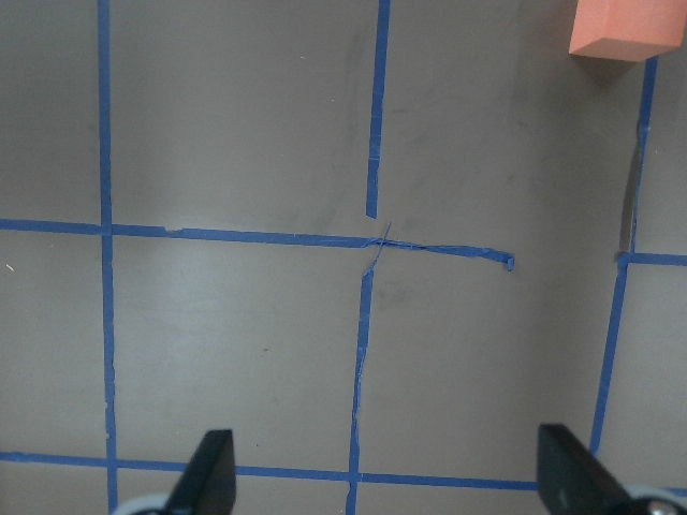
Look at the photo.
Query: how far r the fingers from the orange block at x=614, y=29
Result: 366 millimetres in a straight line.
